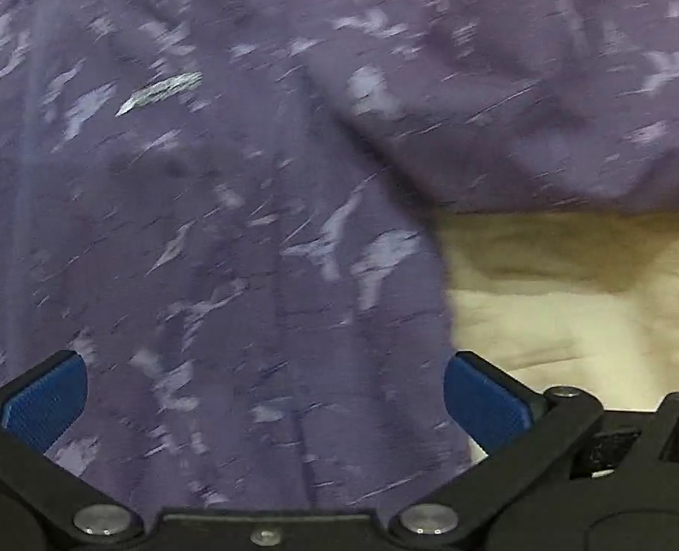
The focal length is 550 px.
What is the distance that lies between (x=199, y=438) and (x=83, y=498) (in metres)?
0.194

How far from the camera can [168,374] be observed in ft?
0.817

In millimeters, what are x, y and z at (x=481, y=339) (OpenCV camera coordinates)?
(70, 31, 265)

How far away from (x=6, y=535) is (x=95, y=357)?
217 mm

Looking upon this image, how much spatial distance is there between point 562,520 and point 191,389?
0.214 metres

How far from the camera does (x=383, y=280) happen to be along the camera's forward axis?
25.1 centimetres

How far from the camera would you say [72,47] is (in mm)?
297

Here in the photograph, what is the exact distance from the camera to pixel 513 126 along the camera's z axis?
0.228 meters

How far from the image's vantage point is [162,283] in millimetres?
259

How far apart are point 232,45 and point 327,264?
13.9 cm

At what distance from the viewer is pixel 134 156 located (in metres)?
0.276

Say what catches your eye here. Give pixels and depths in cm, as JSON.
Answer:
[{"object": "purple hooded jacket", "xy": [188, 158], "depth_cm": 27.5}, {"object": "cream bed", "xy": [596, 306], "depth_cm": 26.6}]

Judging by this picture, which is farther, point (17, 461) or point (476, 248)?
point (476, 248)

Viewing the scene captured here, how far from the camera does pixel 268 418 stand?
0.248 metres

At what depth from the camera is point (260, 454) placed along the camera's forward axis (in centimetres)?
24.4

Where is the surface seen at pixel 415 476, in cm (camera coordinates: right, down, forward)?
(3.6, 9.2, 24.2)

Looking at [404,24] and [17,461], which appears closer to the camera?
[17,461]

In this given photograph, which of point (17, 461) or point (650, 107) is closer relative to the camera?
point (17, 461)
